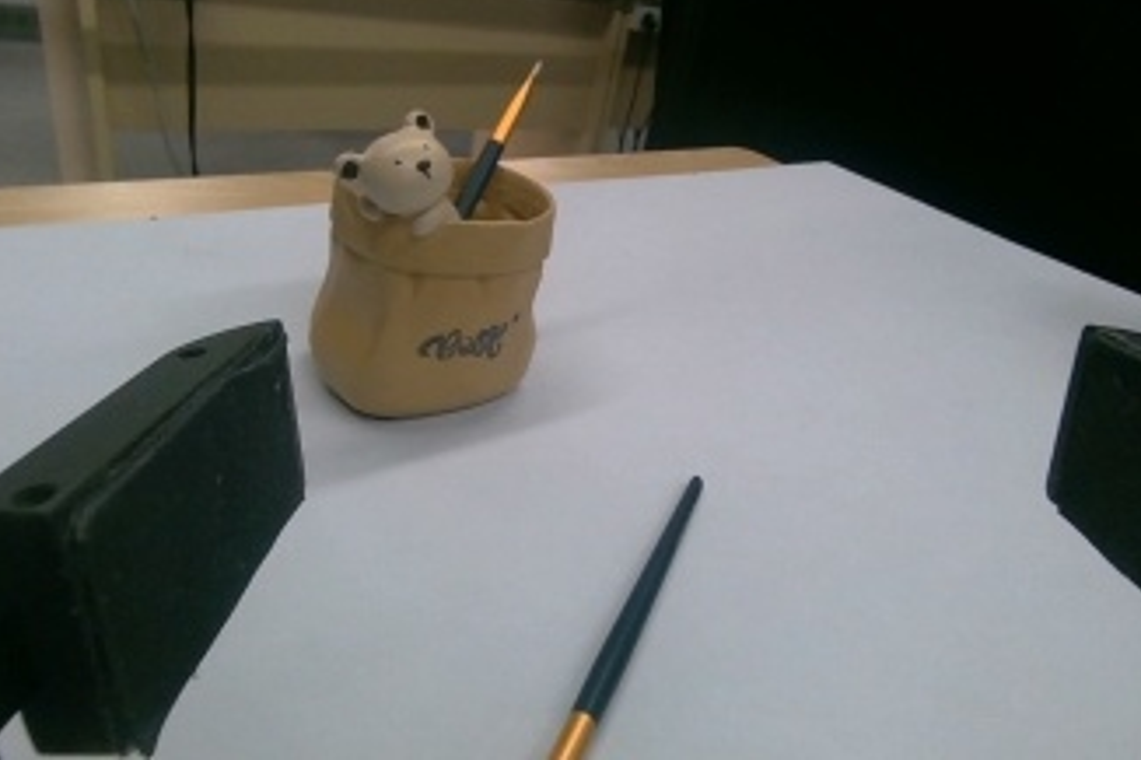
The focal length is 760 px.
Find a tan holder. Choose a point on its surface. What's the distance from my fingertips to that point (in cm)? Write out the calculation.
Where the fingertips would meet: pixel (661, 352), depth ≈ 11.2 cm
Tan holder: pixel (421, 313), depth ≈ 25.3 cm
Ahead = object depth − fingertip depth = 25.3 − 11.2 = 14.1 cm
Right of the fingertips ≈ -6.7 cm
Down from the fingertips ≈ -1.1 cm
Distance = √(ahead² + right² + down²) = √(14.1² + (-6.7)² + (-1.1)²) = 15.6 cm
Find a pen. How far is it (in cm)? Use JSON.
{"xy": [617, 646], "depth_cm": 20.2}
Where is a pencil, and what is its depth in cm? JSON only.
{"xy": [477, 176], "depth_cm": 29.4}
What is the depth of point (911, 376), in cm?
38.9
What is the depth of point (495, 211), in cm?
30.5
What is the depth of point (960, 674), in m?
0.224
